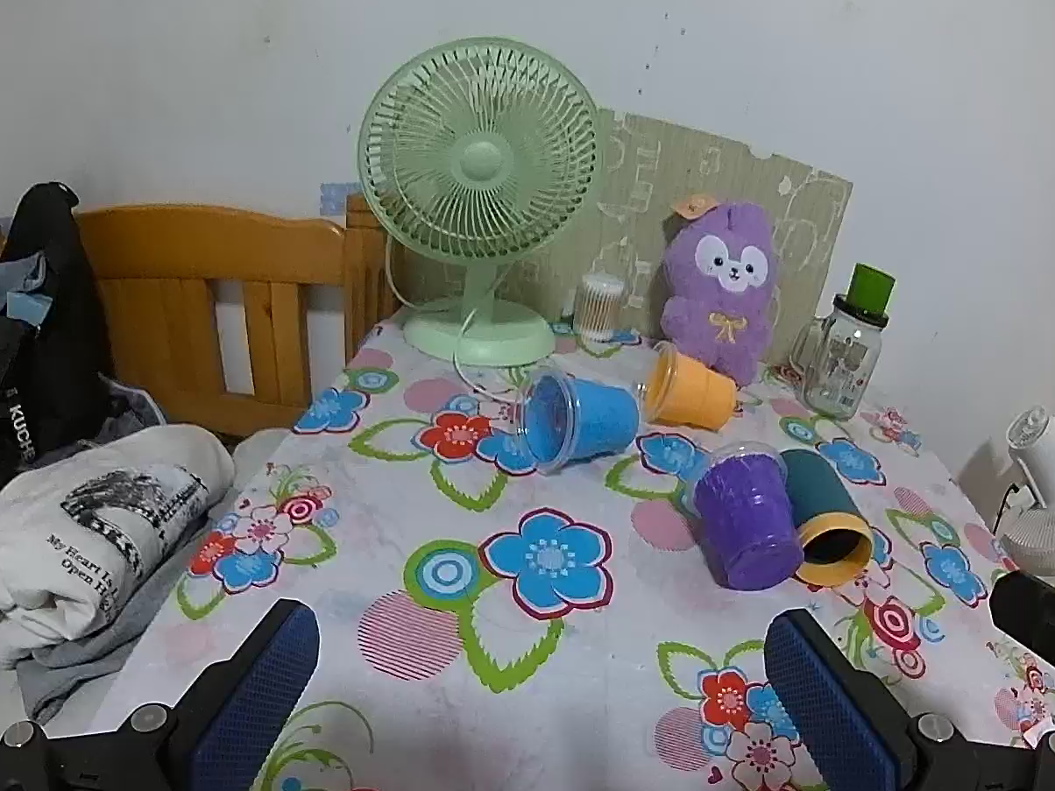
**To carry the green fan at pixel (477, 144) over to the purple cup at pixel (739, 497), should the arm head toward the right side of the frame?
[a] yes
[b] no**
a

**Assuming identical actual sizes, which would cover fewer pixels: the blue cup at pixel (569, 418) or the purple plush toy at pixel (719, 264)?
[a] the purple plush toy
[b] the blue cup**
a

**When a scanner sweeps this picture from top to bottom, does it reach the blue cup at pixel (569, 418) earlier than the green fan at pixel (477, 144)?
[a] yes
[b] no**
b

**Treating the picture as a map oriented with north at the top, which is further south: the purple plush toy at pixel (719, 264) or the blue cup at pixel (569, 418)?
[a] the purple plush toy
[b] the blue cup**
b

**If a cursor that belongs on the blue cup at pixel (569, 418) sat on the purple cup at pixel (739, 497) instead, which way would it be off, left or right?
[a] right
[b] left**
a

**If the purple plush toy at pixel (719, 264) had been mistakenly moved to exactly where the green fan at pixel (477, 144) is, which way would it need to go back in the image, right or left?
[a] left
[b] right**
b

